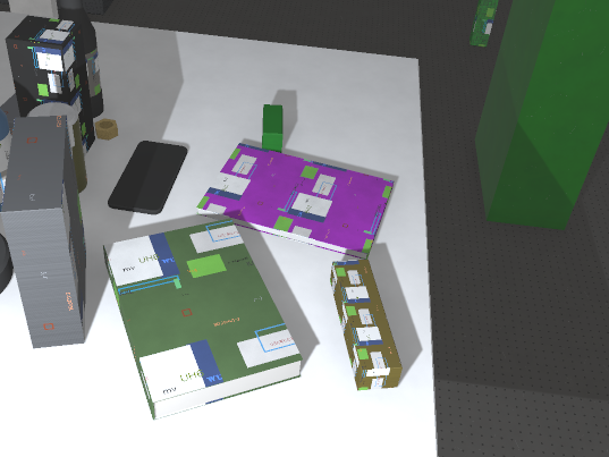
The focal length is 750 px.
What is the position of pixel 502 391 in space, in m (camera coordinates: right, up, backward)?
(0.475, -0.390, -1.817)

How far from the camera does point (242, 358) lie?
32.54 inches

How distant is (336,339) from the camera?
89.8 cm

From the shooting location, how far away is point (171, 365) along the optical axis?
2.665 ft

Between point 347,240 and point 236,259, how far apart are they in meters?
0.160

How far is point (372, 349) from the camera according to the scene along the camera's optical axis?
0.844m

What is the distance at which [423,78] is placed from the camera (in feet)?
9.488

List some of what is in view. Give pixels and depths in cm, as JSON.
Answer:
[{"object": "block", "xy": [272, 127], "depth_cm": 114.8}, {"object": "book", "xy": [199, 316], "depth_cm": 86.6}, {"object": "box", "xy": [51, 68], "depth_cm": 99.5}]

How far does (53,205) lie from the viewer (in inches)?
28.71

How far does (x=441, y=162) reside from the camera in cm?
249.1

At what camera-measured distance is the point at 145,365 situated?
0.809m

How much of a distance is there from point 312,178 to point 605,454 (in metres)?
1.070

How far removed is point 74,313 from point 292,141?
1.611ft

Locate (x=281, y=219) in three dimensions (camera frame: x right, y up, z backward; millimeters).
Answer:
(-31, 13, -1032)
